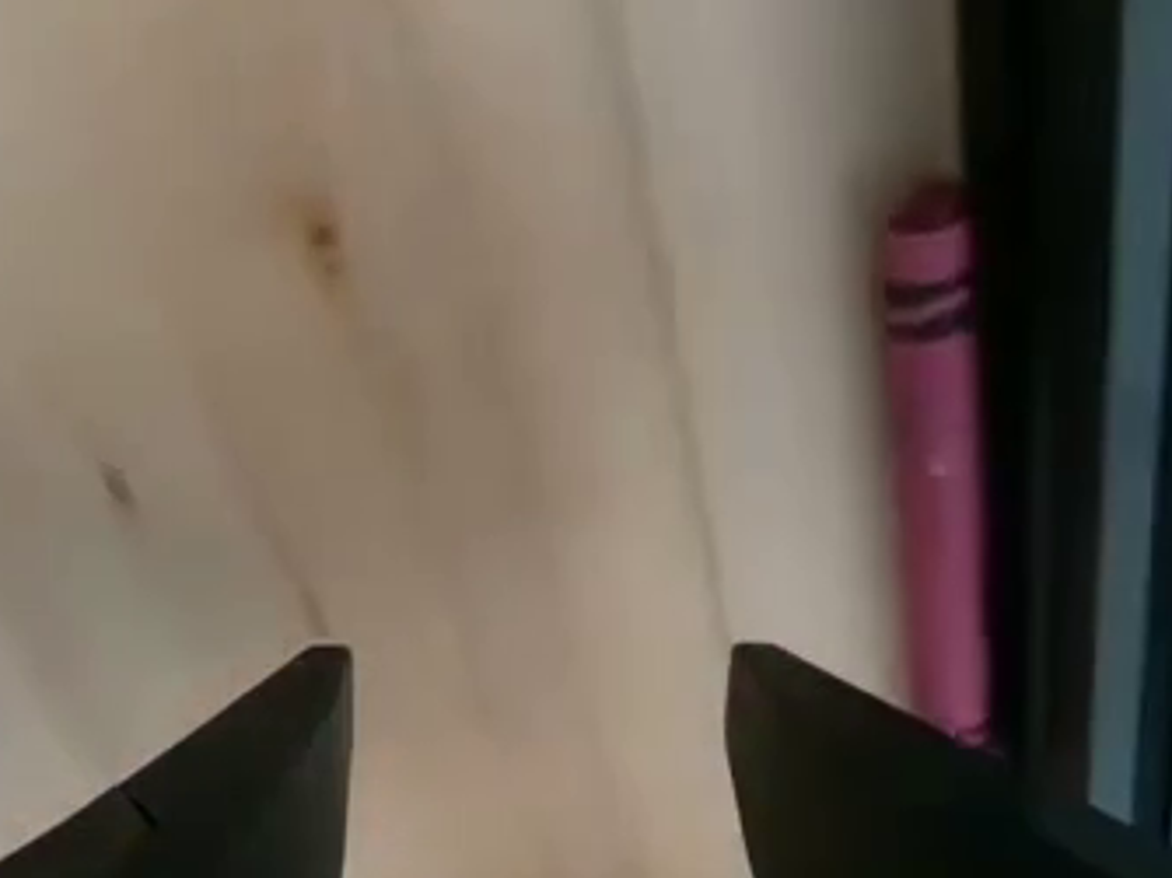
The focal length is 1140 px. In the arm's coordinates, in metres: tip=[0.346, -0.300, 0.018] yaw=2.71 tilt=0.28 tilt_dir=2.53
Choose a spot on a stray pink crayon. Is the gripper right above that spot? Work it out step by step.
Stray pink crayon: at (939, 449)
Where the gripper would land: (504, 612)
Gap right in the picture ≈ 0.042 m
Gap up in the picture ≈ 0.019 m
Picture right, in the arm's axes = (cos(yaw), sin(yaw)) = (cos(2.71), sin(2.71)) = (-0.908, 0.418)
Picture up, in the arm's axes = (-sin(yaw), cos(yaw)) = (-0.418, -0.908)
Move = gap right × picture right + gap up × picture up = 0.042 × (-0.908, 0.418) + 0.019 × (-0.418, -0.908) = (-0.046, 0.000) m
Goal = tip + move = (0.346, -0.300) + (-0.046, 0.000) = (0.300, -0.300) m
Length of the move = √((-0.046)² + 0.000²) = 0.046 m
Lined up (within 0.02 m)? 0.046 ≥ 0.02, so no
